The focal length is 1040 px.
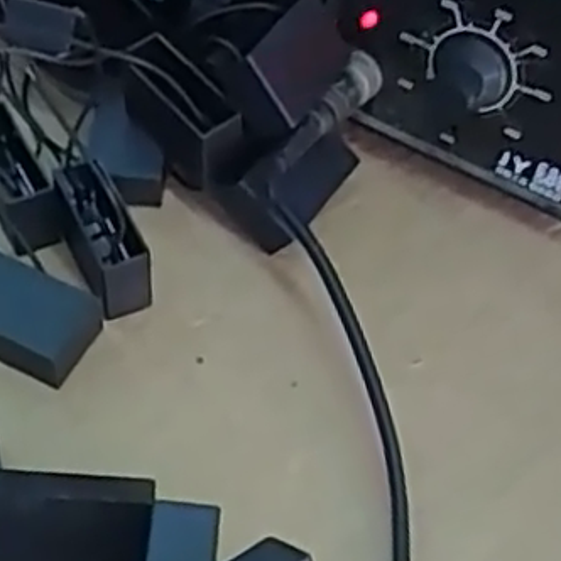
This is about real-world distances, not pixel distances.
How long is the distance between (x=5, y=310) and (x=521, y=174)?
0.188 m

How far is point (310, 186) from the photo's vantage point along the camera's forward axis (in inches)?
14.48

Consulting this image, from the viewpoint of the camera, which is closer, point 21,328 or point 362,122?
point 21,328

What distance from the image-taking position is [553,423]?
0.344 metres

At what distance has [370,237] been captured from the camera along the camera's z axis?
1.263ft

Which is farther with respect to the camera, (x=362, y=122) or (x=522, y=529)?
(x=362, y=122)

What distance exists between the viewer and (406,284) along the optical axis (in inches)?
14.69

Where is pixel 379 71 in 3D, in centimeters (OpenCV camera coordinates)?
(3.6, -7.6, 38.6)

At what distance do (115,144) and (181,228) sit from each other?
0.130 feet

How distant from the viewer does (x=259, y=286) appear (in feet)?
1.210

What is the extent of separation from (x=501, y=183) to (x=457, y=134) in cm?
2.4

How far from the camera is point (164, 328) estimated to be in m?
0.353

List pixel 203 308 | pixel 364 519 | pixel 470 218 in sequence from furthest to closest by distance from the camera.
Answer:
pixel 470 218 > pixel 203 308 > pixel 364 519

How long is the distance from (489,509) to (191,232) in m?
0.145

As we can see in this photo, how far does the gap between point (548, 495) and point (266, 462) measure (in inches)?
3.48

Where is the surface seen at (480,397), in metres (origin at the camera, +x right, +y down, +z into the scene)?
(0.066, 0.039, 0.348)

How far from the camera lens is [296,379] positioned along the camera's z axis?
0.345 metres

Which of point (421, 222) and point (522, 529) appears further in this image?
point (421, 222)

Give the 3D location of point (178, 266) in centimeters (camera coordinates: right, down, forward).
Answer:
(-3.7, -0.5, 37.0)

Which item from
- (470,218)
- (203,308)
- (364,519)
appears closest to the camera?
(364,519)

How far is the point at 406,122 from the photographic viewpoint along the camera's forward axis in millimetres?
392

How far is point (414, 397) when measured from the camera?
34.3cm

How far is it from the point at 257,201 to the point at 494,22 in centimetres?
9.7
